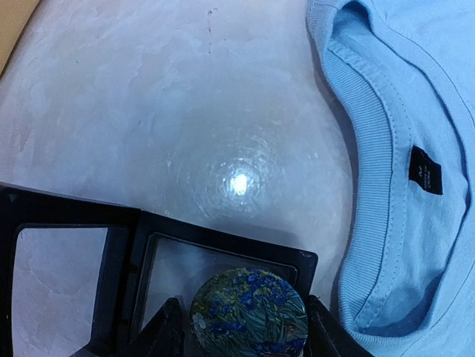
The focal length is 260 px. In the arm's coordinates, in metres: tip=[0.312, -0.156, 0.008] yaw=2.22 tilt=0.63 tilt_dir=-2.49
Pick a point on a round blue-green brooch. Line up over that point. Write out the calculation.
Round blue-green brooch: pixel (248, 314)
Spot straight below the gripper: (241, 308)
Offset right in the picture ~ 0.003 m
Offset up in the picture ~ 0.005 m, ignoring height (the point only appears below the landing spot because of the viewpoint)
Picture right, in the arm's axes = (cos(yaw), sin(yaw)) = (cos(2.22), sin(2.22)) = (-0.605, 0.797)
Picture up, in the arm's axes = (-sin(yaw), cos(yaw)) = (-0.797, -0.605)
Move = offset right * picture right + offset up * picture up = 0.003 * (-0.605, 0.797) + 0.005 * (-0.797, -0.605) = (-0.006, -0.001) m
Target = tip + move = (0.312, -0.156) + (-0.006, -0.001) = (0.306, -0.157) m
Distance to move = sqrt((-0.006)**2 + (-0.001)**2) = 0.006 m
Lined up before the move (within 0.02 m)? 0.006 < 0.02, so yes
